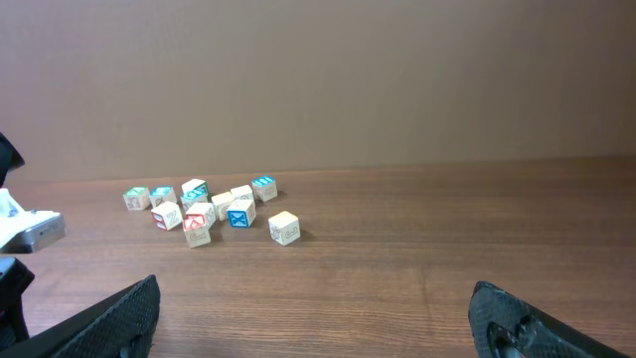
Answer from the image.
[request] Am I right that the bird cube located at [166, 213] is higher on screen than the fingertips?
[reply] yes
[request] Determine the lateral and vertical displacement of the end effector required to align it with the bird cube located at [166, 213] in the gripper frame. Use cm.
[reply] left 22.1 centimetres, then down 17.3 centimetres
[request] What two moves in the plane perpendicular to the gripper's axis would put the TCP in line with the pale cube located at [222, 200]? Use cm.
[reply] left 14.3 centimetres, then down 16.2 centimetres
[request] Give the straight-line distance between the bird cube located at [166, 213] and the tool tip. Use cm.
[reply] 43.7 centimetres
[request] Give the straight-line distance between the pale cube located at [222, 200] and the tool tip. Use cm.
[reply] 41.6 centimetres
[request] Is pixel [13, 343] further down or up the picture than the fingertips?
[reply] down
